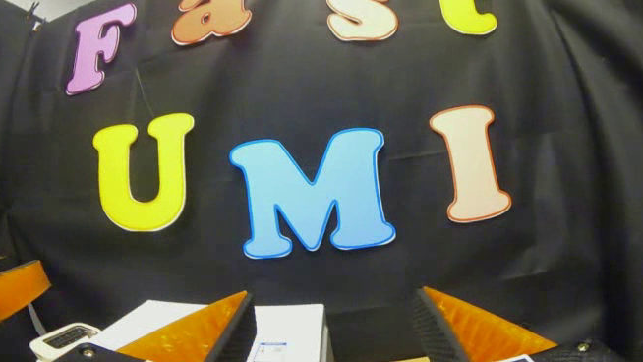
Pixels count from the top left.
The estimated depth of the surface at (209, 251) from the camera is 28 inches.
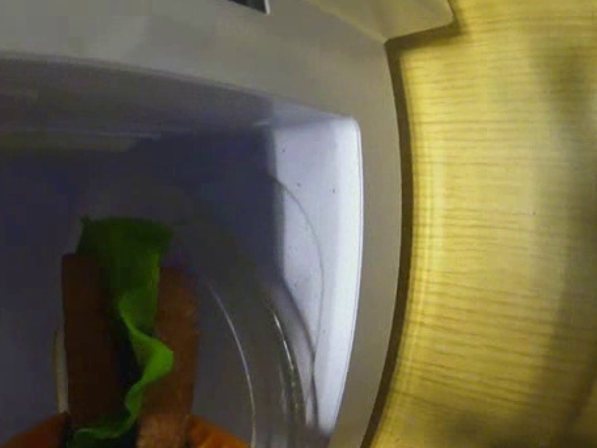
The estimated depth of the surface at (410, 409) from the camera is 7 inches.
